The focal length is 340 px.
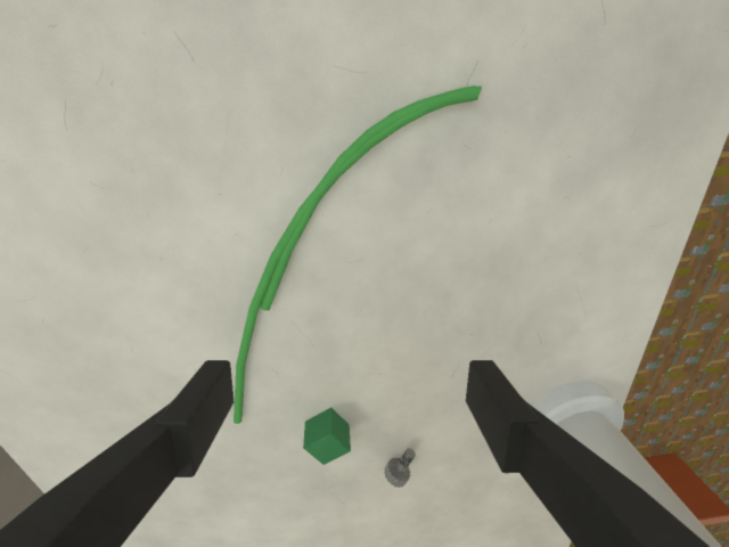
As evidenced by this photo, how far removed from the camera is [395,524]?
393 millimetres

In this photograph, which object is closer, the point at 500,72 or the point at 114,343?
the point at 500,72

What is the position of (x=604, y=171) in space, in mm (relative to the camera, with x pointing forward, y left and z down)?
(221, -156, -66)

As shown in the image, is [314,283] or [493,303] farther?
[493,303]

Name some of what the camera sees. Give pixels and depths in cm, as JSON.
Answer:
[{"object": "block", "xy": [327, 437], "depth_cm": 27.2}, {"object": "bolt", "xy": [399, 468], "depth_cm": 32.0}]

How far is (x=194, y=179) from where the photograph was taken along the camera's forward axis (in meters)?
0.200

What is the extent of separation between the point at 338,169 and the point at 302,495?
13.03 inches

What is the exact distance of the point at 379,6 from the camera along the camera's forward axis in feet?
0.558

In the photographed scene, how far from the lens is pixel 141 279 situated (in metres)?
0.225

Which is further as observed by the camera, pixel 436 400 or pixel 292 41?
pixel 436 400

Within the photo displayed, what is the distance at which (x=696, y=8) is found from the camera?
0.602 ft

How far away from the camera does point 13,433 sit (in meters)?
0.276

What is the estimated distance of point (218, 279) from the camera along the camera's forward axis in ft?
0.756

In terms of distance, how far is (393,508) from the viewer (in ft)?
1.239

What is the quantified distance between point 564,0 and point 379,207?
0.470 ft

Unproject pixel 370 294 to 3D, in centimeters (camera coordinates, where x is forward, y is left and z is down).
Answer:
(24.7, -0.5, 1.5)

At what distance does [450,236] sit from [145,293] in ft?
0.692

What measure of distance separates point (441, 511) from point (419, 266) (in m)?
0.319
